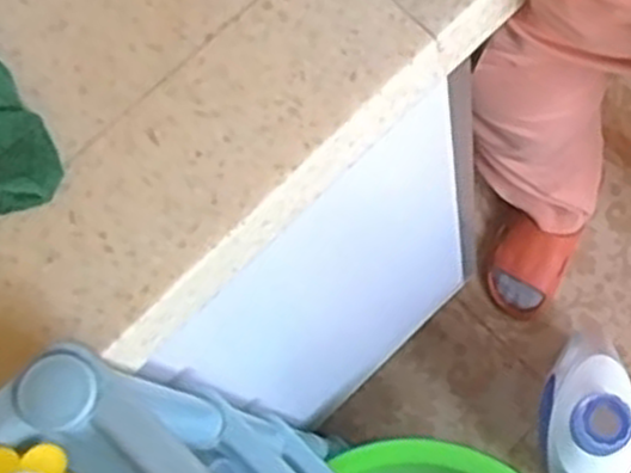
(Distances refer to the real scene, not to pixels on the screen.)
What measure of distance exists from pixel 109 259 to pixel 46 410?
83 mm

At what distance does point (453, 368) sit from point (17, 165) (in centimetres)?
84.0

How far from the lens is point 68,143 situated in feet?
1.471

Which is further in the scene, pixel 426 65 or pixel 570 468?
pixel 570 468

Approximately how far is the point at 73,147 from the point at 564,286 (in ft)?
2.843

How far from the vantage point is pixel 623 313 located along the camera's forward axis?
116.3 cm

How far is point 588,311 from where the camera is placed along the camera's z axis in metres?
1.171

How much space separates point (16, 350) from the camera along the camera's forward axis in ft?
1.398

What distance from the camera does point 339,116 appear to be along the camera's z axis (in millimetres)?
429

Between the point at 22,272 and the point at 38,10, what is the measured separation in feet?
0.422

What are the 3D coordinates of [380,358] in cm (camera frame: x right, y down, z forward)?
(7.7, 13.6, 103.7)

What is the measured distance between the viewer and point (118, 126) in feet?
1.466

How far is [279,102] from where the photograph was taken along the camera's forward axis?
436 mm

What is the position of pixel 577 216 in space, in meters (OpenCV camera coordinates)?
(0.336, -0.025, 1.133)

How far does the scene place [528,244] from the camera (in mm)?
1156

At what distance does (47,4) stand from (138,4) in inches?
1.69

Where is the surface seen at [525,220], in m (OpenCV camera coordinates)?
(0.272, -0.021, 1.155)

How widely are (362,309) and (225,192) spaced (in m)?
0.529

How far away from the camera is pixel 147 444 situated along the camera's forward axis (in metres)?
0.372
